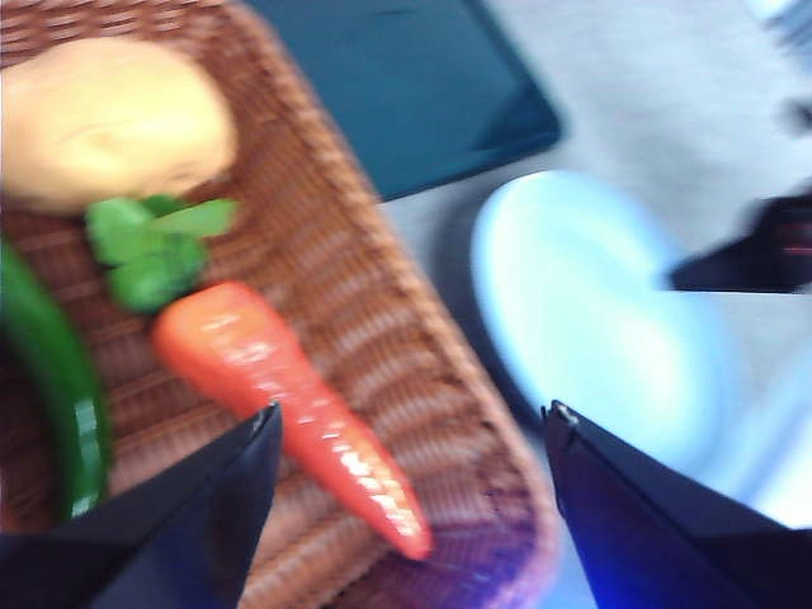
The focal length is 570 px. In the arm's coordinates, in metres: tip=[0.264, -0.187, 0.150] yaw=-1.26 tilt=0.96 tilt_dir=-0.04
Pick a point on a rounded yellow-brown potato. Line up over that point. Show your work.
Rounded yellow-brown potato: pixel (113, 121)
Where the gripper would land: (272, 518)
Error right in the image: about -0.089 m
Error up in the image: about 0.118 m
Image right, in the arm's axes = (cos(yaw), sin(yaw)) = (cos(-1.26), sin(-1.26)) = (0.306, -0.952)
Image up, in the arm's axes = (-sin(yaw), cos(yaw)) = (0.952, 0.306)
Move = error right * image right + error up * image up = -0.089 * (0.306, -0.952) + 0.118 * (0.952, 0.306) = (0.085, 0.121) m
Target = tip + move = (0.264, -0.187) + (0.085, 0.121) = (0.349, -0.066) m
Length of the move = sqrt(0.085^2 + 0.121^2) = 0.148 m
Lined up already (within 0.02 m)? 0.148 >= 0.02, so no
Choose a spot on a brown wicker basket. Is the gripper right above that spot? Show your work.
Brown wicker basket: pixel (382, 291)
Where the gripper would land: (272, 518)
Error right in the image: about 0.023 m
Error up in the image: about 0.085 m
Image right, in the arm's axes = (cos(yaw), sin(yaw)) = (cos(-1.26), sin(-1.26)) = (0.306, -0.952)
Image up, in the arm's axes = (-sin(yaw), cos(yaw)) = (0.952, 0.306)
Move = error right * image right + error up * image up = 0.023 * (0.306, -0.952) + 0.085 * (0.952, 0.306) = (0.088, 0.004) m
Target = tip + move = (0.264, -0.187) + (0.088, 0.004) = (0.352, -0.183) m
Length of the move = sqrt(0.088^2 + 0.004^2) = 0.088 m
Lined up (within 0.02 m)? 0.088 >= 0.02, so no
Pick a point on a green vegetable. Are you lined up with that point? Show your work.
Green vegetable: pixel (51, 379)
Where the gripper would land: (272, 518)
Error right in the image: about -0.088 m
Error up in the image: about 0.034 m
Image right, in the arm's axes = (cos(yaw), sin(yaw)) = (cos(-1.26), sin(-1.26)) = (0.306, -0.952)
Image up, in the arm's axes = (-sin(yaw), cos(yaw)) = (0.952, 0.306)
Move = error right * image right + error up * image up = -0.088 * (0.306, -0.952) + 0.034 * (0.952, 0.306) = (0.005, 0.094) m
Target = tip + move = (0.264, -0.187) + (0.005, 0.094) = (0.269, -0.093) m
Length of the move = sqrt(0.005^2 + 0.094^2) = 0.094 m
Lined up (within 0.02 m)? 0.094 >= 0.02, so no
